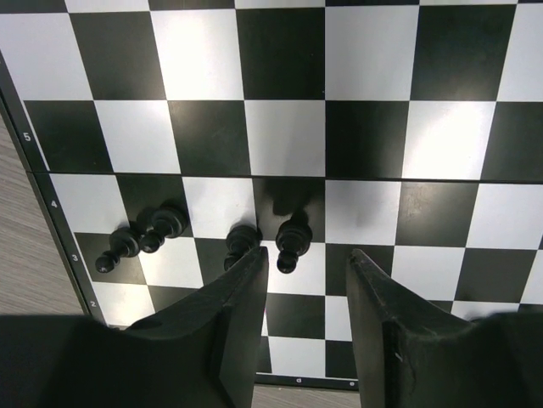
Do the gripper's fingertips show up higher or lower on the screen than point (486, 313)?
Higher
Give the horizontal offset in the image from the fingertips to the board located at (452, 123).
Right 5.7 cm
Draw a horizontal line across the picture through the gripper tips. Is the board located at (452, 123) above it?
Yes
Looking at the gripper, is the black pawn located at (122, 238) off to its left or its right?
Left
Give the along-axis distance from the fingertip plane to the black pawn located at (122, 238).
1.8 cm
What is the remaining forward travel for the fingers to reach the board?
3.2 cm
